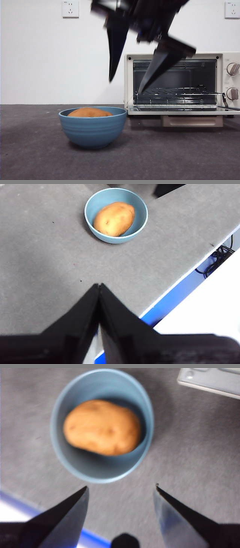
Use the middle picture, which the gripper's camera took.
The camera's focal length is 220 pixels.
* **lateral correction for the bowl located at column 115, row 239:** right 3.1 cm
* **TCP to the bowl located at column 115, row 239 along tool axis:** 28.6 cm
